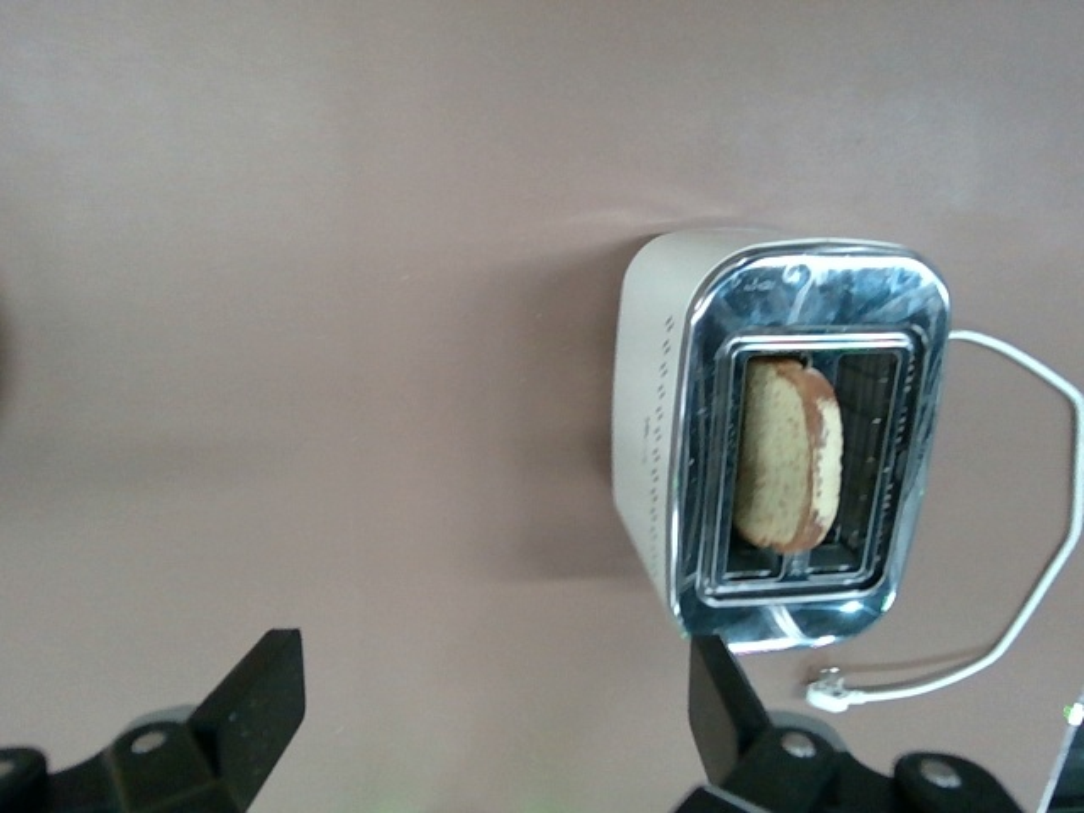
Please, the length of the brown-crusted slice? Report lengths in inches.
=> 4.2
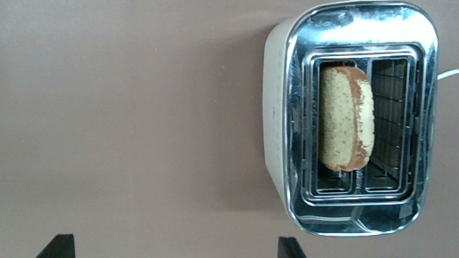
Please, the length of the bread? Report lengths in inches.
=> 4.1
